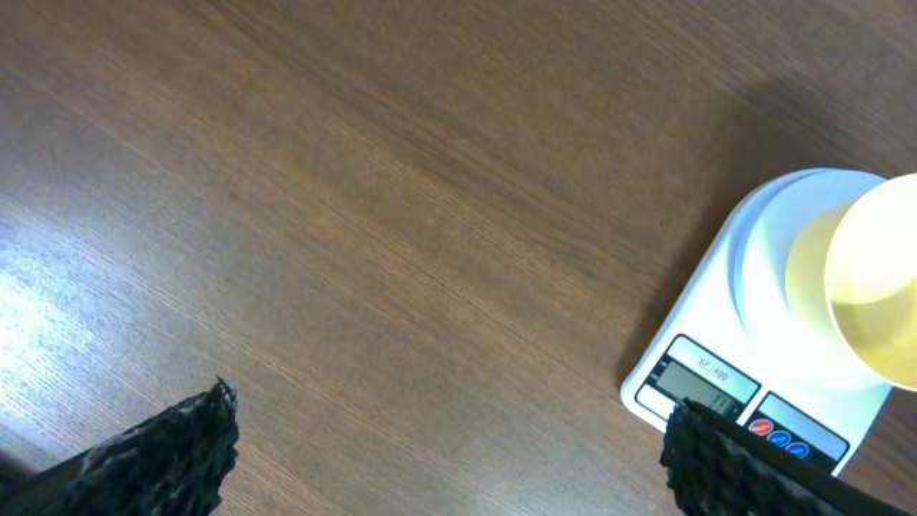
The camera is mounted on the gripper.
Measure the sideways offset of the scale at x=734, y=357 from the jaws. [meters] Estimate: 0.183 m to the right.
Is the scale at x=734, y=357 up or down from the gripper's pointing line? Move the gripper down.
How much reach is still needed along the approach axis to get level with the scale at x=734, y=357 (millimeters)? About 177 mm, forward only.
